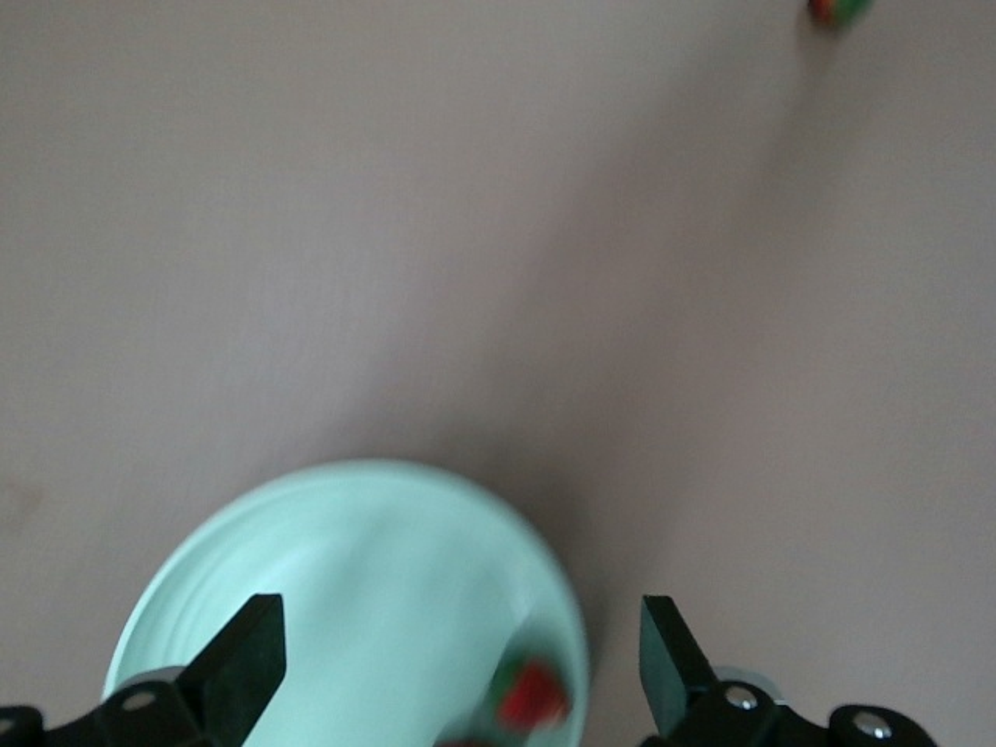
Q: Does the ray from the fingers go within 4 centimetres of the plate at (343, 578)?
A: no
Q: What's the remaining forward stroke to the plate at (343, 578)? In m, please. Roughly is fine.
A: 0.10 metres
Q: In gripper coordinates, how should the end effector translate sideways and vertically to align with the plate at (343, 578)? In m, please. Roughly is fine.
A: 0.06 metres to the left, 0.04 metres down
